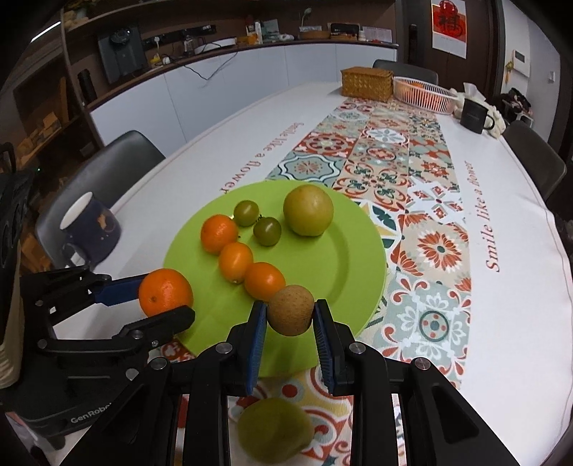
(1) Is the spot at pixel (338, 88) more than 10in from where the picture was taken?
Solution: Yes.
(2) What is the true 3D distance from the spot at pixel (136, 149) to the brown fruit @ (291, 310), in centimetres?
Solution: 53.5
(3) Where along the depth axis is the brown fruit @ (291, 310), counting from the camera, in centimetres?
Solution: 10.7
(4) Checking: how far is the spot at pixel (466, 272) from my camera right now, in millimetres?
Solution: 181
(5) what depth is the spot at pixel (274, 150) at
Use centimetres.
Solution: 36.6
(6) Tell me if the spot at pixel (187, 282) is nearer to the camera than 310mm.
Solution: Yes.
